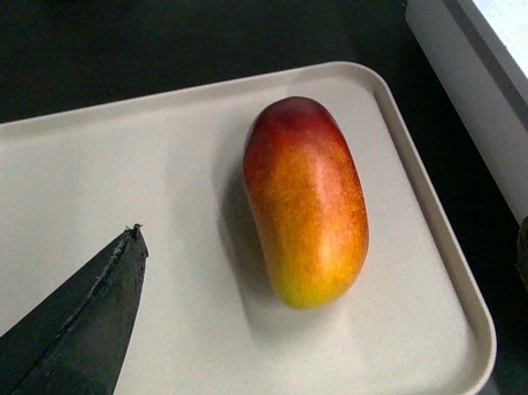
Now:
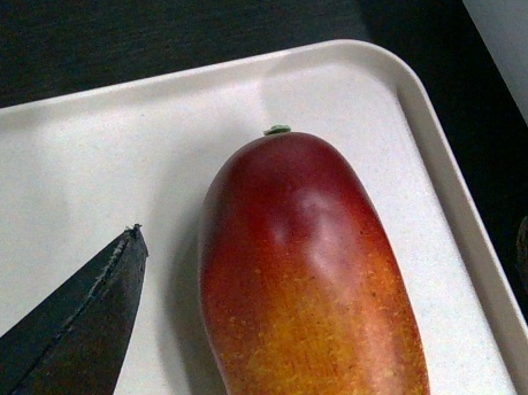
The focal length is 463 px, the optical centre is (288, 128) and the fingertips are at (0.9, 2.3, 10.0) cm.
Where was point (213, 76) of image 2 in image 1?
[258, 82]
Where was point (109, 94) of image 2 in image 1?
[194, 92]
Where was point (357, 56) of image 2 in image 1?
[349, 72]
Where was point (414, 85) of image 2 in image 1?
[384, 89]
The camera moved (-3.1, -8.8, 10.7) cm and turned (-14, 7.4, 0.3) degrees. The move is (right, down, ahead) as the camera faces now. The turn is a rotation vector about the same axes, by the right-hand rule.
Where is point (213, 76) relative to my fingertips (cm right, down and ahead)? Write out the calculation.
In image 1: (258, 82)
Lens distortion: small
With the camera's turn undone = (258, 82) rotated by (14, -7.4, -0.3) degrees = (193, -39)
Parallax in y = -39 - 76 = -115 px
Pixels from centre = -39 - 128 = -167 px
Depth = (focal length * move down - pixels from centre * move ahead) / parallax = (463 * (-8.8) - (-167) * 10.7) / (-115) = (-4074.4 - (-1786.9)) / (-115) = -2287.5 / (-115) = 19.9 cm
Right of the camera = (x - centre x) * depth / focal length = (213 - 288) * 19.9 / 463 = -3.2 cm
Down from the camera = (y - centre y) * depth / focal length = (76 - 128) * 19.9 / 463 = -2.2 cm
Offset = (right, down, depth) - fingertips = (-3.2, -2.2, 19.9) - (0.9, 2.3, 10.0) = (-4.1, -4.5, 9.9) cm
Would the fingertips close on that exact spot? no
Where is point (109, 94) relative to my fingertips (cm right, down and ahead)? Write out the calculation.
In image 1: (194, 92)
Lens distortion: small
With the camera's turn undone = (194, 92) rotated by (14, -7.4, -0.3) degrees = (122, -30)
Parallax in y = -30 - 94 = -124 px
Pixels from centre = -30 - 128 = -158 px
Depth = (focal length * move down - pixels from centre * move ahead) / parallax = (463 * (-8.8) - (-158) * 10.7) / (-124) = (-4074.4 - (-1690.6)) / (-124) = -2383.8 / (-124) = 19.2 cm
Right of the camera = (x - centre x) * depth / focal length = (109 - 288) * 19.2 / 463 = -7.4 cm
Down from the camera = (y - centre y) * depth / focal length = (94 - 128) * 19.2 / 463 = -1.4 cm
Offset = (right, down, depth) - fingertips = (-7.4, -1.4, 19.2) - (0.9, 2.3, 10.0) = (-8.3, -3.7, 9.2) cm
Would the fingertips close on that exact spot? no
